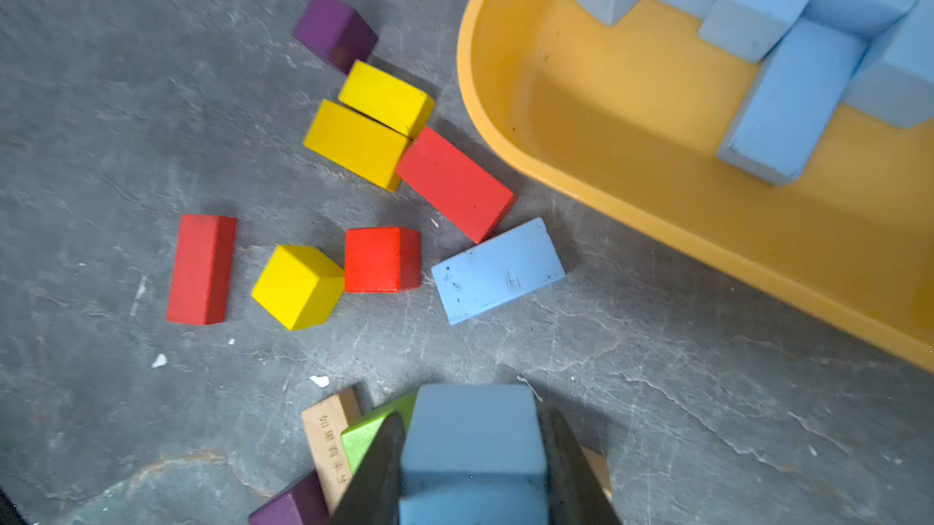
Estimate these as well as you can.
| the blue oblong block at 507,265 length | 59 millimeters |
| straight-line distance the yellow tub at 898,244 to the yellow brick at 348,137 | 254 millimeters |
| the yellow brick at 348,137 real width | 29 millimeters |
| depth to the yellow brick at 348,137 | 217 millimeters |
